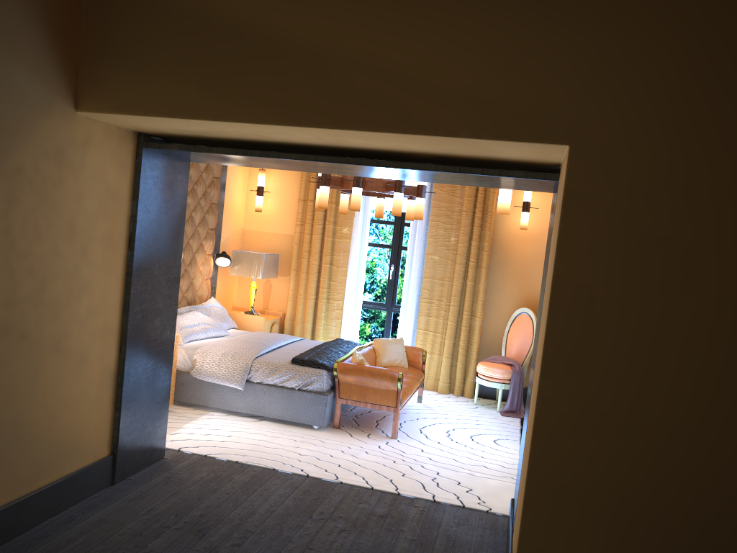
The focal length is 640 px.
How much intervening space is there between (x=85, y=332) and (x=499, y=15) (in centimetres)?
274

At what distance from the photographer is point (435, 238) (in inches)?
298

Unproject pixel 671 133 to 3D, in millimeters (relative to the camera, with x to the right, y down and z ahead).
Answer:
(1271, -656, 2679)

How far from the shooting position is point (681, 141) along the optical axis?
2.67 meters

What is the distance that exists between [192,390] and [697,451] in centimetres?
434

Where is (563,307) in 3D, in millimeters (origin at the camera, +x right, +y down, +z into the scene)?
(858, 79, 2812)

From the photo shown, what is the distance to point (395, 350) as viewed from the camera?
269 inches

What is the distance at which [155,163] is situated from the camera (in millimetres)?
4024

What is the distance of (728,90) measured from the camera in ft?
8.61

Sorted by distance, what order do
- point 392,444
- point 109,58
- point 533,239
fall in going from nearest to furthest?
point 109,58, point 392,444, point 533,239

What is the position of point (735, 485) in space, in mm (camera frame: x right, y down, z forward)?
(1545, 823, 2683)

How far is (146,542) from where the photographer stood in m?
3.35

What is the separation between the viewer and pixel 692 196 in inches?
105

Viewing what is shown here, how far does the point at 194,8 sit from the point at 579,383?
8.41 ft

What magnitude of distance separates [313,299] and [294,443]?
2945 millimetres

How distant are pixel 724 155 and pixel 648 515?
156 centimetres

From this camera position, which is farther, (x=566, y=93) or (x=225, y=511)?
(x=225, y=511)

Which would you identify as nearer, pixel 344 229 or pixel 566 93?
pixel 566 93

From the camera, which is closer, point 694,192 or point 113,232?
point 694,192

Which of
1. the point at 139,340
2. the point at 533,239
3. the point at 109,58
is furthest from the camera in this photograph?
the point at 533,239

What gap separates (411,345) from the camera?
7.71 meters

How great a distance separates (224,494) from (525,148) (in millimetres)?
2787

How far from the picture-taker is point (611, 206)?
275 cm
